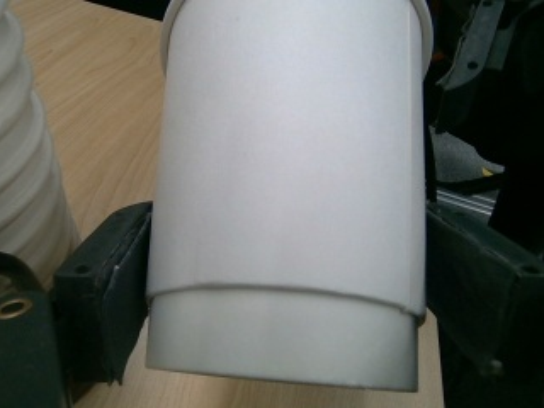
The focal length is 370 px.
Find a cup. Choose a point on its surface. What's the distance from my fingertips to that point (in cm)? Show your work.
Where the fingertips would meet: pixel (276, 228), depth ≈ 11.4 cm
Cup: pixel (289, 211), depth ≈ 6.3 cm
Forward = object depth - fingertip depth = 6.3 - 11.4 = -5.1 cm
Right of the fingertips ≈ -0.2 cm
Down from the fingertips ≈ -0.6 cm
Distance = sqrt(forward^2 + right^2 + down^2) = sqrt((-5.1)^2 + (-0.2)^2 + (-0.6)^2) = 5.1 cm
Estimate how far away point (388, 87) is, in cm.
7.1
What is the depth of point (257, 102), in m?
0.067
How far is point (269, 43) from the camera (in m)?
0.068
